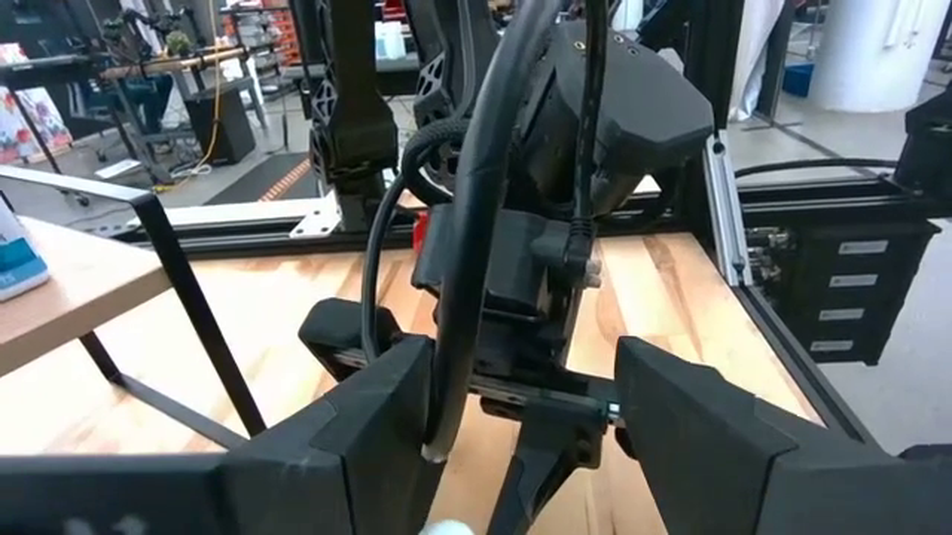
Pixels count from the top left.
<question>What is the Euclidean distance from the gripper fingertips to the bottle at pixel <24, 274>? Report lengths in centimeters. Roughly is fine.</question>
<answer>23 cm</answer>
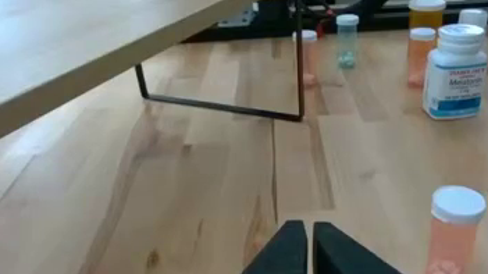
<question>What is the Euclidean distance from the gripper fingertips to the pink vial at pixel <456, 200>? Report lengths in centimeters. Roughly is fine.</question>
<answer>18 cm</answer>
